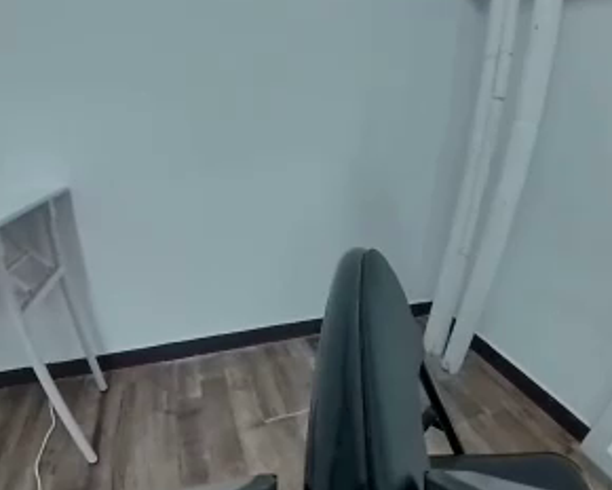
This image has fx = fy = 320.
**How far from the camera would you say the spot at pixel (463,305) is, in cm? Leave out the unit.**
114.8

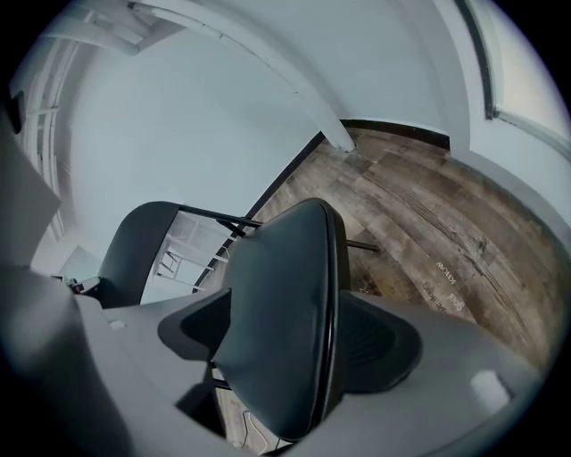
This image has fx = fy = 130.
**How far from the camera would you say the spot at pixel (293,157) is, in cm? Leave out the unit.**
122.6

